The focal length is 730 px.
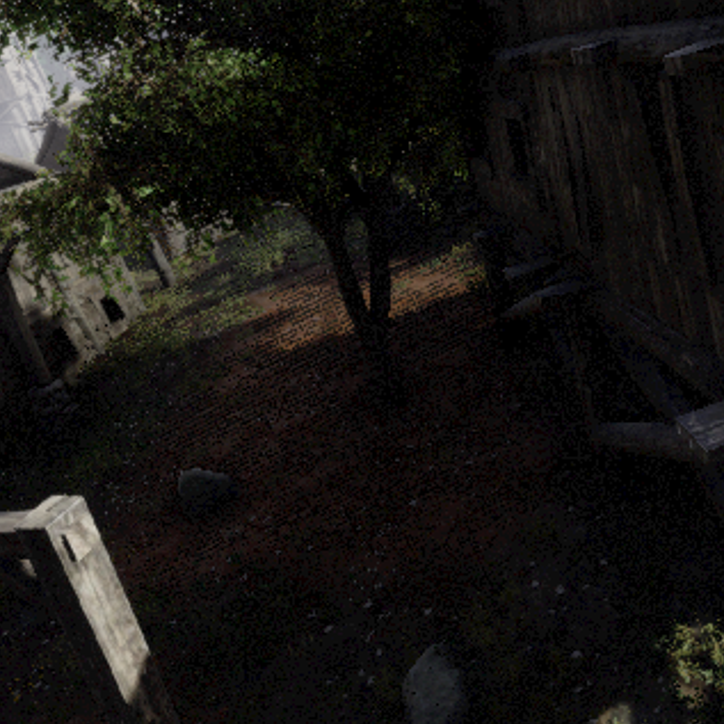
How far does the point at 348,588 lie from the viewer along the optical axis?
10672mm

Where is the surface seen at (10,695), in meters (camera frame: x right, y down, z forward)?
(-4.60, 4.24, 11.14)

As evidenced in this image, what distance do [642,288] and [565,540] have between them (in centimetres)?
414

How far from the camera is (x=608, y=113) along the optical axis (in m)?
6.36

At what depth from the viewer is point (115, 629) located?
5142 mm

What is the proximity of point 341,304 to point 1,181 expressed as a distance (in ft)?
36.5

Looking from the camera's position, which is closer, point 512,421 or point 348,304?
point 512,421

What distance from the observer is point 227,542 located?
12.5m

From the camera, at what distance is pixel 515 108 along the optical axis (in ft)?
29.8

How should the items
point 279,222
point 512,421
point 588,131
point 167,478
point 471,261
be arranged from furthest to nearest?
point 279,222 → point 471,261 → point 167,478 → point 512,421 → point 588,131

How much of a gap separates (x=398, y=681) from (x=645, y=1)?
7.58 m

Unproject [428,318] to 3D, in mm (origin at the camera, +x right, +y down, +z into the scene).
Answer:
(1594, -1126, 17065)

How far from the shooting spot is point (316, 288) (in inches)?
833

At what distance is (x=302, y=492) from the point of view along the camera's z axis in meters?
12.9

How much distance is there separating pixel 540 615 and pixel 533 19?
6.92 meters

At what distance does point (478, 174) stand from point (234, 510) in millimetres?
7064

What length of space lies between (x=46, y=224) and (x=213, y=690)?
5913 mm

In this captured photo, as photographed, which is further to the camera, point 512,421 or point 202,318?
point 202,318

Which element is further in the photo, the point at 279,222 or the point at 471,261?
the point at 279,222

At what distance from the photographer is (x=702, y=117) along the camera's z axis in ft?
15.9

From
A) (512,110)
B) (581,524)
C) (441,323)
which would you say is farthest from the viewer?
(441,323)

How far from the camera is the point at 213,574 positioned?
1191 cm

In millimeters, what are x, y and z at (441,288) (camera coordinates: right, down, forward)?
(2068, -1955, 18334)
